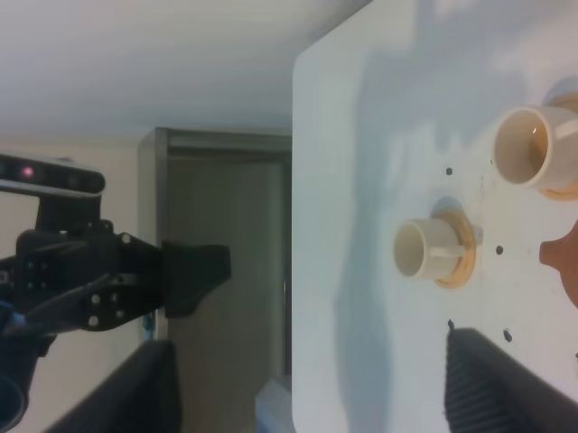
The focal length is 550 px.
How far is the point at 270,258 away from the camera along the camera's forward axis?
140.6 cm

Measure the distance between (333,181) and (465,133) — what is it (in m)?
0.263

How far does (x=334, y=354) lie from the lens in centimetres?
73.0

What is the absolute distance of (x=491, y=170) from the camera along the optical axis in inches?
17.57

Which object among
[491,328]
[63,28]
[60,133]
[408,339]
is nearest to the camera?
[491,328]

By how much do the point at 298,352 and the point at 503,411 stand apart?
0.783 m

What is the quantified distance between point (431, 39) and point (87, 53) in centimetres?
46.2

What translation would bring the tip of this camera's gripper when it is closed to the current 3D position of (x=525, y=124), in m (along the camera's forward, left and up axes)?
(0.253, -0.155, 0.092)

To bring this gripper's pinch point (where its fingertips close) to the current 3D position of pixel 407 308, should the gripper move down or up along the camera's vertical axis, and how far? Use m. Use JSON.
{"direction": "down", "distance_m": 0.063}

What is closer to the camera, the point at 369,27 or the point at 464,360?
the point at 464,360

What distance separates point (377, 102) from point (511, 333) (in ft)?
0.953

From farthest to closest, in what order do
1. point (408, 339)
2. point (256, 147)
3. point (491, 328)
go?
point (256, 147) > point (408, 339) > point (491, 328)

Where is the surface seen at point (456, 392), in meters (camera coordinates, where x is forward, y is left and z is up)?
(0.112, -0.034, -0.035)

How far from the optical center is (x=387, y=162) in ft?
1.938

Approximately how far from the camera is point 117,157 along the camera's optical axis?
130.4 cm

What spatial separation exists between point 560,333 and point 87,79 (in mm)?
731

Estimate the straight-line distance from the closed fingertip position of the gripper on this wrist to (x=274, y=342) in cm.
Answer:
133.9

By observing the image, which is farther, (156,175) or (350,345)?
(156,175)

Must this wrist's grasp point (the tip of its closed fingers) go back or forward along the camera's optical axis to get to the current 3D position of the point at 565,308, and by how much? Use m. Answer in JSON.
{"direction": "forward", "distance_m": 0.265}

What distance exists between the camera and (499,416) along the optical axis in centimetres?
9.2

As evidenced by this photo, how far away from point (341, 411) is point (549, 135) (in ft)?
1.600

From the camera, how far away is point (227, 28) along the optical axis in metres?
0.684

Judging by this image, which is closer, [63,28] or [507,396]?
[507,396]

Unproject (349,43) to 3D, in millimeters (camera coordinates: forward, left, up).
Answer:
(665, -71, 209)

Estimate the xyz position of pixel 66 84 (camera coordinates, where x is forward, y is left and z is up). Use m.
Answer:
(0.858, 0.346, 0.206)

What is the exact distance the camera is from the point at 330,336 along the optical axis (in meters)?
0.738

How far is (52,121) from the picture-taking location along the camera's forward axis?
1060 mm
